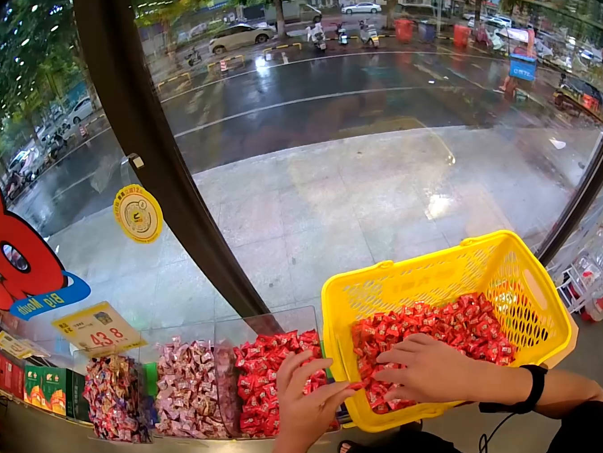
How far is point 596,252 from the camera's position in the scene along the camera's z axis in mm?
863

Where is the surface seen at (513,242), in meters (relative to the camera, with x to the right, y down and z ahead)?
(0.480, 0.033, 0.491)

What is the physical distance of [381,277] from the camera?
0.538 meters

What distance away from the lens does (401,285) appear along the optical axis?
1.872 feet

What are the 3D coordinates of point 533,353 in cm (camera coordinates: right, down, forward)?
(49.4, 28.1, 39.2)

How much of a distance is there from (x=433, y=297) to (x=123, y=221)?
2.304 feet

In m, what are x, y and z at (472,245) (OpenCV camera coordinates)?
(0.369, 0.038, 0.514)

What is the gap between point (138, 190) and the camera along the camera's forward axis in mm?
326

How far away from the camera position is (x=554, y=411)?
0.194 m

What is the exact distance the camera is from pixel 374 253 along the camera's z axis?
1984mm

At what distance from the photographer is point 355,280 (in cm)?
53.1

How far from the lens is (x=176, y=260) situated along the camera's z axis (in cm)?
251.2

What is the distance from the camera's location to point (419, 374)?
286mm
